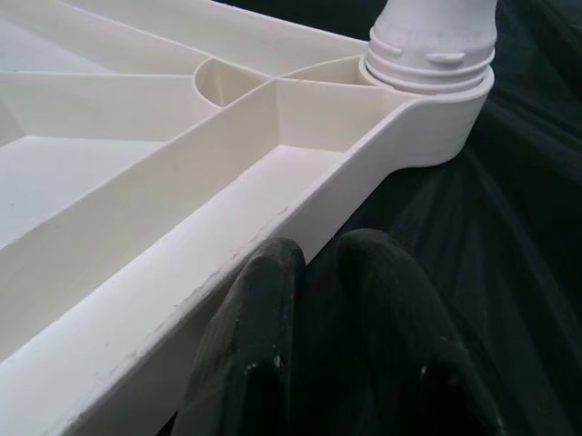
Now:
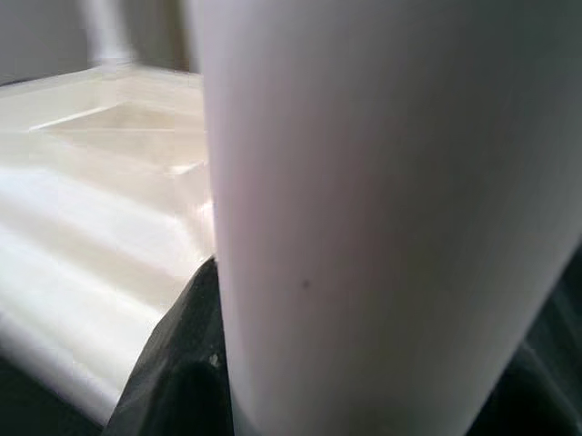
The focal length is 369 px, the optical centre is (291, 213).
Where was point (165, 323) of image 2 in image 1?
on the gripper
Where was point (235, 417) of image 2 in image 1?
out of view
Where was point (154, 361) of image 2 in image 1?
on the gripper
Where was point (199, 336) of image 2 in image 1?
on the gripper
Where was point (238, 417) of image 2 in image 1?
out of view
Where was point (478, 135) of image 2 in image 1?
out of view
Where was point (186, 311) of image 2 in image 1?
on the gripper
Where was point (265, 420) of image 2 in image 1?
out of view
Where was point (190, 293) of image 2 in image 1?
on the gripper
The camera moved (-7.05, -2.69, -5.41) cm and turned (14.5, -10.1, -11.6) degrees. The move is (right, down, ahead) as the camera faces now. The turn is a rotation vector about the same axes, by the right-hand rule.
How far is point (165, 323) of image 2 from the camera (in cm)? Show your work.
Same point in image 1: it moves with the camera, so can't triangulate
Estimated depth: about 6.5 cm
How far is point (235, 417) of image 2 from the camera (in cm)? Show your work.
Same point in image 1: out of view, so can't triangulate
Estimated depth: about 6.4 cm
